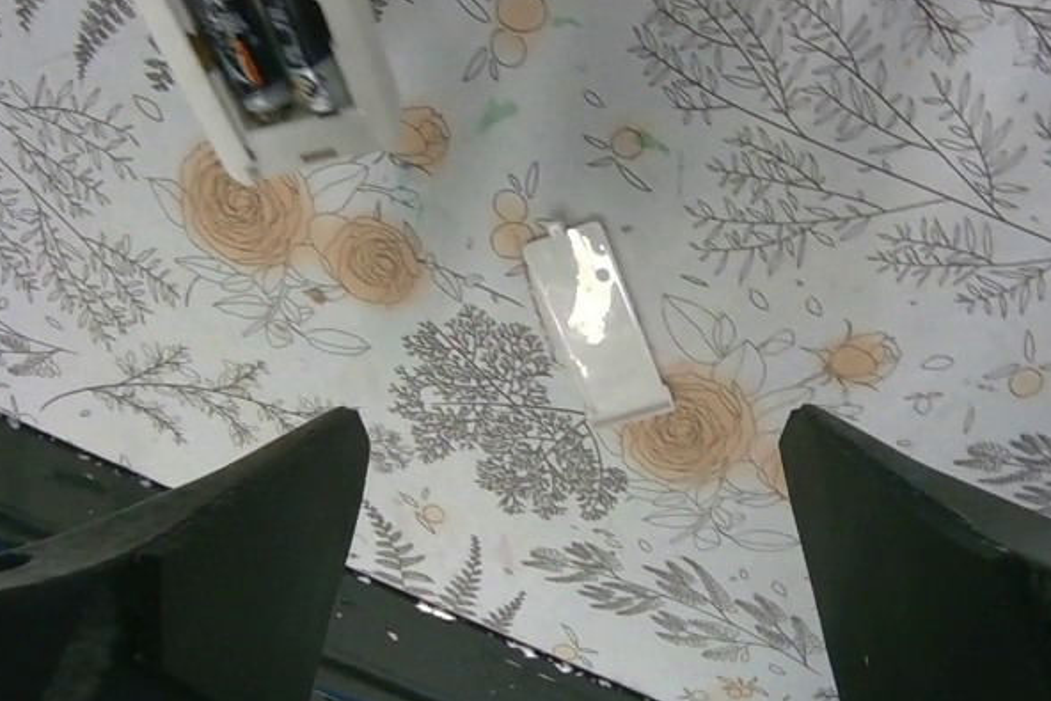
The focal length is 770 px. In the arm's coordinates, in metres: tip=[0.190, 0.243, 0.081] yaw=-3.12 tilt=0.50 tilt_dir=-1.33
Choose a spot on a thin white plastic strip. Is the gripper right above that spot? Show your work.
Thin white plastic strip: at (593, 325)
Spot straight below the gripper: (608, 291)
Error right in the picture ≈ -0.003 m
Error up in the picture ≈ -0.012 m
Picture right, in the arm's axes = (cos(yaw), sin(yaw)) = (cos(-3.12), sin(-3.12)) = (-1.000, -0.022)
Picture up, in the arm's axes = (-sin(yaw), cos(yaw)) = (0.022, -1.000)
Move = error right × picture right + error up × picture up = -0.003 × (-1.000, -0.022) + (-0.012) × (0.022, -1.000) = (0.003, 0.012) m
Target = tip + move = (0.190, 0.243) + (0.003, 0.012) = (0.193, 0.255) m
Distance to move = √(0.003² + 0.012²) = 0.012 m
Lined up (within 0.02 m)? 0.012 < 0.02, so yes
